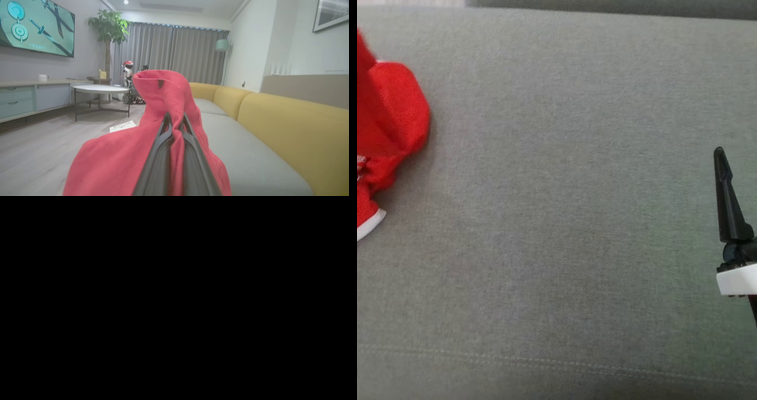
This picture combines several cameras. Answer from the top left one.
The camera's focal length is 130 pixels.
Prompt: depth from camera for pixel (125,65)
(in centimeters) Reply in plain English.
Response: Measured from the camera, pixel (125,65) is 341cm away.

Prompt: Give me the range from the camera to pixel (284,65). (in centimeters) Reply in plain English.
Response: The depth of pixel (284,65) is 160cm.

Prompt: Straight-line distance, pixel (125,65) to pixel (284,65) (centimeters)? Reply in plain English.
Response: The direct distance between pixel (125,65) and pixel (284,65) works out to 321cm.

Prompt: Is pixel (125,106) at a shallower depth than pixel (121,118)?
Response: No

Prompt: How far is pixel (223,12) from where the picture was taken (centimeters)? Reply in plain English.
Response: Along the camera's viewing axis, pixel (223,12) is 307cm out.

Prompt: Quick one: depth of pixel (198,78) (centimeters)? Reply in plain English.
Response: The picture puts pixel (198,78) at a depth of 366cm.

Prompt: What distance is pixel (277,65) from the camera at (centimeters)? Reply in plain English.
Response: The distance from the camera to pixel (277,65) comes out to 159cm.

